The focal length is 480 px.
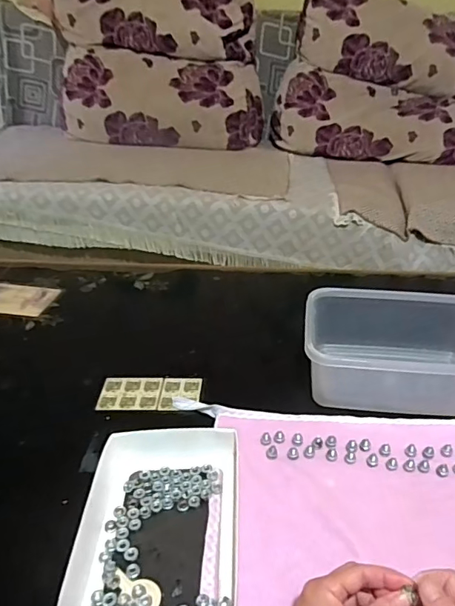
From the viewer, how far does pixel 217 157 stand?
1510 mm

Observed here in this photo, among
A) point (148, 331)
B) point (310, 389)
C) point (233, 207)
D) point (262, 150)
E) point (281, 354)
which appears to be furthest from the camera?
point (262, 150)

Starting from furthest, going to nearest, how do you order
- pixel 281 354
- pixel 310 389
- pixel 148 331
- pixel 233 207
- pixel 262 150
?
1. pixel 262 150
2. pixel 233 207
3. pixel 148 331
4. pixel 281 354
5. pixel 310 389

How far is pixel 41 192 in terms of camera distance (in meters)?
1.344

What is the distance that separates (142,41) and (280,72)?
51.0 cm

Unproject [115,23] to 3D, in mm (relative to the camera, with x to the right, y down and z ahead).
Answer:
(-327, -837, 1593)

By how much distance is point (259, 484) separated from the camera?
48.5 centimetres

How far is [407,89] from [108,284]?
132.6cm

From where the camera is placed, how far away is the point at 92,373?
653 millimetres

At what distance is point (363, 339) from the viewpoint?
0.716 meters

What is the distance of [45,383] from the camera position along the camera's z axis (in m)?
0.638

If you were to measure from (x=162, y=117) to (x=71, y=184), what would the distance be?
16.98 inches

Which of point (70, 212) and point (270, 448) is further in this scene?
point (70, 212)

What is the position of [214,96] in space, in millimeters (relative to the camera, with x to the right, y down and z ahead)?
(-33, -649, 1620)

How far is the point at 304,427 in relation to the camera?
1.797 ft

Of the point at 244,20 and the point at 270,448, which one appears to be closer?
the point at 270,448

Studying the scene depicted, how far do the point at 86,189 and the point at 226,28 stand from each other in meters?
0.707

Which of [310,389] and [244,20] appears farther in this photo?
[244,20]

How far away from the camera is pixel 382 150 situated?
1590 millimetres

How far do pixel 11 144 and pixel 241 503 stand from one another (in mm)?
1526

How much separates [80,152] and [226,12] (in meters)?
0.622

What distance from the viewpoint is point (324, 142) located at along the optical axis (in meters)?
1.623

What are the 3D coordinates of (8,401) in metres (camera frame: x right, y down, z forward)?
(-0.262, 0.122, 0.604)
